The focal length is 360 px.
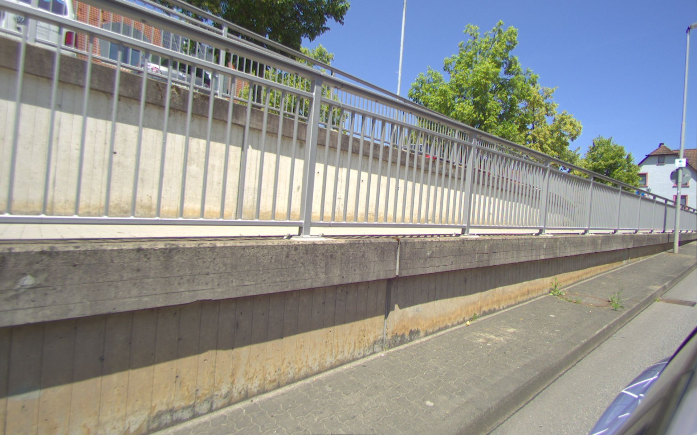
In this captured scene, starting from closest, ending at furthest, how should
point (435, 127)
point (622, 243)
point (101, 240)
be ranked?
point (101, 240) < point (435, 127) < point (622, 243)

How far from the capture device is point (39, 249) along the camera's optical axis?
66.6 inches

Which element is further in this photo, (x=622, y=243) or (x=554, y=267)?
(x=622, y=243)

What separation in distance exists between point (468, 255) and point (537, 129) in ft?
82.0

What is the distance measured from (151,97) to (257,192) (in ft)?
14.2

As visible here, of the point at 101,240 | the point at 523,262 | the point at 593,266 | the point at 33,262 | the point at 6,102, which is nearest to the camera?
the point at 33,262

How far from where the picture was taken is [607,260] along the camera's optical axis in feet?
27.0

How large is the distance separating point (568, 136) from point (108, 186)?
28.9 meters

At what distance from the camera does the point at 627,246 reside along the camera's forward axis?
902 cm

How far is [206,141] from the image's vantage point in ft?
18.8

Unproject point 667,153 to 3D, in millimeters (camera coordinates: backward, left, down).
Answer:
(-45611, -40959, -7296)

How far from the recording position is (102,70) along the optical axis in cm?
195

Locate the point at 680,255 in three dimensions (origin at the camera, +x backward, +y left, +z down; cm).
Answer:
(-1209, -1129, 135)

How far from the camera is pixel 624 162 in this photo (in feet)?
111

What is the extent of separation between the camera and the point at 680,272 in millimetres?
8595

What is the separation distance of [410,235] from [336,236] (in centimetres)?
104

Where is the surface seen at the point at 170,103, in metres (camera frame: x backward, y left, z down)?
(-2.20, 1.06, -0.65)

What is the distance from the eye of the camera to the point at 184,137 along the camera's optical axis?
5.65 meters

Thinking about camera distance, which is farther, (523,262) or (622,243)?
(622,243)

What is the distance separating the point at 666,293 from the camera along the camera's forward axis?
22.5ft

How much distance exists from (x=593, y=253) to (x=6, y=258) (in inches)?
353

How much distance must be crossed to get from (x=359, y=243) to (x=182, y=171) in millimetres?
3797

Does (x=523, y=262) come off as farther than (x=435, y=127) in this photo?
Yes
